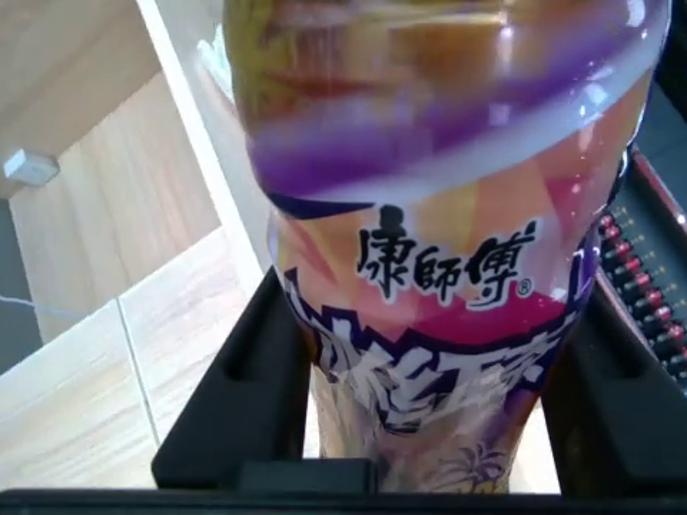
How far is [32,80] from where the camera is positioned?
1.114 meters

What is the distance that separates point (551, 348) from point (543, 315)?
0.010 metres

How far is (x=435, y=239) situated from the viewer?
2.55 inches

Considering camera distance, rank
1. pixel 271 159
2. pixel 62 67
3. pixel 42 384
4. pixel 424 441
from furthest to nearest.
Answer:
pixel 62 67 > pixel 42 384 > pixel 424 441 > pixel 271 159

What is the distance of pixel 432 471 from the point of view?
9.6 cm

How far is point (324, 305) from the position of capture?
0.259 ft

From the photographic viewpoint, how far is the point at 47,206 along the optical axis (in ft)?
4.663

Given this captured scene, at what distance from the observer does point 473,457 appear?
0.095m

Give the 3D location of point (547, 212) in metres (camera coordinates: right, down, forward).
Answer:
(0.028, -0.006, 0.063)

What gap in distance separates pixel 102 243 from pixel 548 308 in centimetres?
137.7

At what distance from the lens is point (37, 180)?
134.0cm

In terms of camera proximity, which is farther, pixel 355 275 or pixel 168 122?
pixel 168 122

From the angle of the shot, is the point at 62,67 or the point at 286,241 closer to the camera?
the point at 286,241

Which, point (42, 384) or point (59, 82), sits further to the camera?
point (59, 82)

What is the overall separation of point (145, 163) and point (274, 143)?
129.5 centimetres

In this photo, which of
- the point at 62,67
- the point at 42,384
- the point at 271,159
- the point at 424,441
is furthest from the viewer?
the point at 62,67

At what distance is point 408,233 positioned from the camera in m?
0.065

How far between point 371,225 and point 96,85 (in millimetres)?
1325

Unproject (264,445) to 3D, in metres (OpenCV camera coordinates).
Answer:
(-0.011, 0.028, 0.071)

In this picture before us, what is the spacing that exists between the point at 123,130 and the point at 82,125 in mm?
93

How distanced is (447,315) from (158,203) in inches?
48.52

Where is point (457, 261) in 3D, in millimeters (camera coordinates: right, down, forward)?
(16, 1, 67)

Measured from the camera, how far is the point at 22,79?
1102 millimetres
